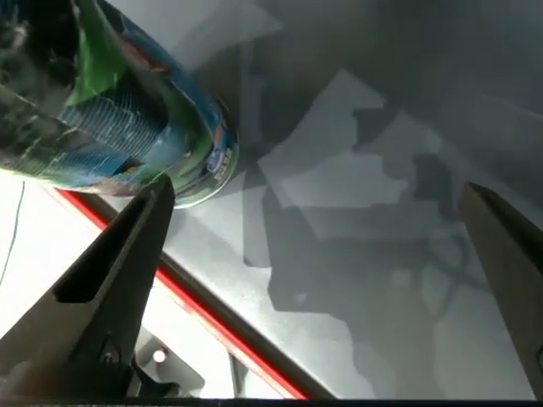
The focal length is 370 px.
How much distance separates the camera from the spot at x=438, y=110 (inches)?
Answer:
Roughly 8.3 inches
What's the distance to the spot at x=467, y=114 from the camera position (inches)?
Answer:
Roughly 8.3 inches
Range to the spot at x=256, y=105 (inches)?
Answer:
Roughly 8.8 inches
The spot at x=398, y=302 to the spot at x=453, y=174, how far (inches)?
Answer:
Roughly 3.1 inches
